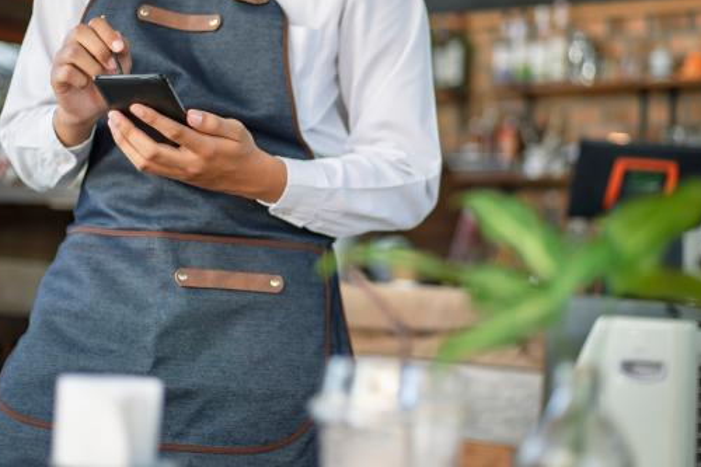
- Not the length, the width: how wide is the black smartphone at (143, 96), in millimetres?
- My estimate is 64 millimetres.
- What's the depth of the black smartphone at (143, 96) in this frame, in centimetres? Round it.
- Roughly 218 centimetres from the viewpoint.
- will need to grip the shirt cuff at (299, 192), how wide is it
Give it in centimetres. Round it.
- 9 centimetres
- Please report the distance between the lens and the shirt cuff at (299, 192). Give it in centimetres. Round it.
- Maybe 230 centimetres.
